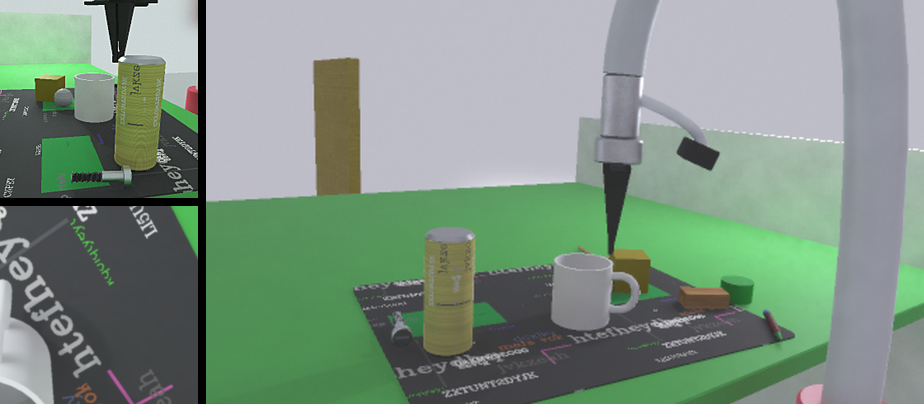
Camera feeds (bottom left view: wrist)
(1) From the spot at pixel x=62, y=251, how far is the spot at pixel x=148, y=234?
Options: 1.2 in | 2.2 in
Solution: 2.2 in
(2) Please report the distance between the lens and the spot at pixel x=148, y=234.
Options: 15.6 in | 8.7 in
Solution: 8.7 in
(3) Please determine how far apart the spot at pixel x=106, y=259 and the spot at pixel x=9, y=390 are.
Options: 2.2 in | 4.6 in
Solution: 4.6 in
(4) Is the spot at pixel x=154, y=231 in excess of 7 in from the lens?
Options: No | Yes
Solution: Yes
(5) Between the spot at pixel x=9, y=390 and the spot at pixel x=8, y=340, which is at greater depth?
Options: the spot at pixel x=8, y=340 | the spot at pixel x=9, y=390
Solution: the spot at pixel x=9, y=390
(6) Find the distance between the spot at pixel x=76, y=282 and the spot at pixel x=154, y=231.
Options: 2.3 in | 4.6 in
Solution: 2.3 in
